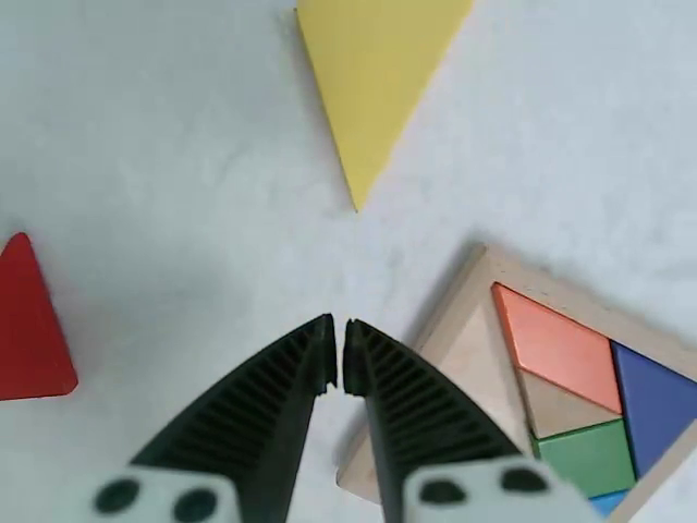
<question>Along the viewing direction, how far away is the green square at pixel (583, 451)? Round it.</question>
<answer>About 21 centimeters</answer>
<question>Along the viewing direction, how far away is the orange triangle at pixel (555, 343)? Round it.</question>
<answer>About 19 centimeters</answer>
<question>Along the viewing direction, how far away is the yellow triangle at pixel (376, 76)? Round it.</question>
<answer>About 17 centimeters</answer>
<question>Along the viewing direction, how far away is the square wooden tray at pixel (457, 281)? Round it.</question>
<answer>About 19 centimeters</answer>
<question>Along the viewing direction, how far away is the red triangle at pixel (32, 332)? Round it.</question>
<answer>About 19 centimeters</answer>
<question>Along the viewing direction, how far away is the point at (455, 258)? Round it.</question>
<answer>About 19 centimeters</answer>
